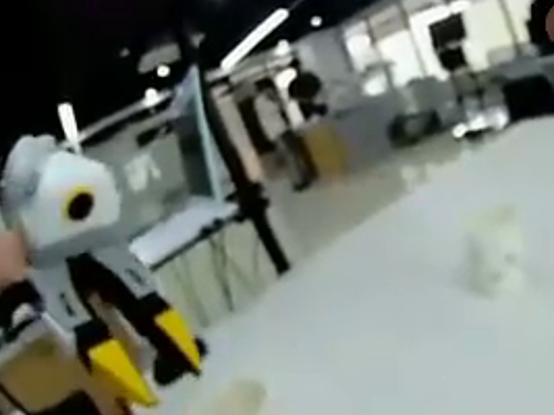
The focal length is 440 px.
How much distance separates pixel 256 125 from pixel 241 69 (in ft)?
2.738

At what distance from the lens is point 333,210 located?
4376 millimetres

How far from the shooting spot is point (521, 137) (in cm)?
97.9

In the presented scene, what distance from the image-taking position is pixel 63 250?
11.71 inches

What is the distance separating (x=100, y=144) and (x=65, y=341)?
6185mm

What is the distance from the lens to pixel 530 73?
381.8cm

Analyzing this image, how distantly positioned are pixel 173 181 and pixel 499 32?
4714 millimetres

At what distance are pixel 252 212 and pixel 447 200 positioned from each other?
0.391 m

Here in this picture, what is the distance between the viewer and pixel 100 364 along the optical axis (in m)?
0.247

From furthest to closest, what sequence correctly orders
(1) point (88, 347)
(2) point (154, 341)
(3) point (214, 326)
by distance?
(3) point (214, 326), (2) point (154, 341), (1) point (88, 347)

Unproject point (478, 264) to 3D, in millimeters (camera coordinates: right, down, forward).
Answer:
(205, 58, 415)

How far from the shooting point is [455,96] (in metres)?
5.212

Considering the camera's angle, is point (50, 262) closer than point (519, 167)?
Yes

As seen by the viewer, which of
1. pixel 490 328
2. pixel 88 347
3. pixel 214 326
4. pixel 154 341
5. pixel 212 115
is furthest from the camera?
pixel 212 115

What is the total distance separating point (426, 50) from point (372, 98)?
107.2 cm

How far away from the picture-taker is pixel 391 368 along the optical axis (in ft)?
1.291

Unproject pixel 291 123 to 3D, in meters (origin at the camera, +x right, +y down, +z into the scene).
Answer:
(0.162, -1.104, 5.795)

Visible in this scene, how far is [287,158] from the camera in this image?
5892 mm

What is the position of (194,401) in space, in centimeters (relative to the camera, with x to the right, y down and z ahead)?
(-11.8, 23.6, 51.6)

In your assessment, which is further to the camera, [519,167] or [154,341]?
[519,167]

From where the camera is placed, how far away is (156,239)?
0.876m

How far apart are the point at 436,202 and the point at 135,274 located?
0.634 meters

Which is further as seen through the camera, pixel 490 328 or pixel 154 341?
pixel 490 328
